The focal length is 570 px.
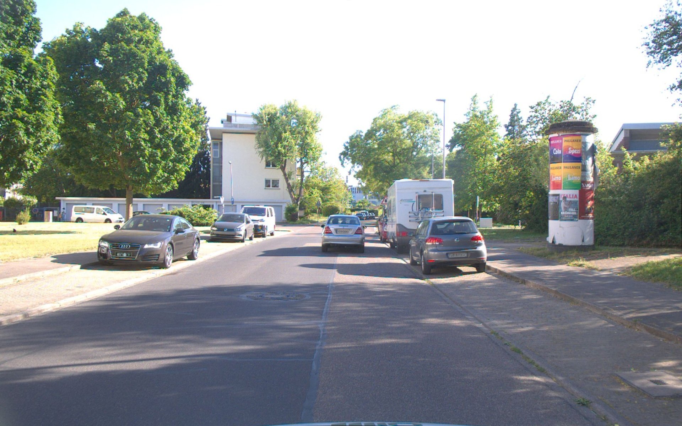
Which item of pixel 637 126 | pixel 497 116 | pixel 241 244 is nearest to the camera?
pixel 241 244

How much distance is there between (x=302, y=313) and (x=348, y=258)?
10239mm

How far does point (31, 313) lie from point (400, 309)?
5.82 m

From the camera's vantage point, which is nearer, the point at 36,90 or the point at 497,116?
the point at 36,90

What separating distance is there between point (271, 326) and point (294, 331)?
0.53 m

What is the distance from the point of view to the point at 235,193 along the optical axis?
80.0m

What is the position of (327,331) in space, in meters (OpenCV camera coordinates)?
(-0.25, 1.54, 7.59)

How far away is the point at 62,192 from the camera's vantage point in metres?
79.2

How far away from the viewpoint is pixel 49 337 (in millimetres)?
7314

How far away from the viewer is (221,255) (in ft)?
69.3

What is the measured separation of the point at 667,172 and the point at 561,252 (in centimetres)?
539

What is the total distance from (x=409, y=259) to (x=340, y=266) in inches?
177

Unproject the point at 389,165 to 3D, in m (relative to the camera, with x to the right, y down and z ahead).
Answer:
(5.52, -5.39, 74.07)

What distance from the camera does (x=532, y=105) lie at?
49.4m

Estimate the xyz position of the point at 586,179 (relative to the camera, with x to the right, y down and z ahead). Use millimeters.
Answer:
(7847, -951, 18748)

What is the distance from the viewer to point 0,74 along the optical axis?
19.7 meters

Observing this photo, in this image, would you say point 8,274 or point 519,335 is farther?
point 8,274

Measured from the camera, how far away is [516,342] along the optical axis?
728 cm

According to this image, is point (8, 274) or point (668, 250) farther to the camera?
point (668, 250)

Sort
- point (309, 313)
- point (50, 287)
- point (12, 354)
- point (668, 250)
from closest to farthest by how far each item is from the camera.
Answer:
point (12, 354) < point (309, 313) < point (50, 287) < point (668, 250)

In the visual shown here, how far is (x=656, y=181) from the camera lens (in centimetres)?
2142

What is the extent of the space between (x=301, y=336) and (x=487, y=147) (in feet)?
224

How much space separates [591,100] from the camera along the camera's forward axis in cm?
4306
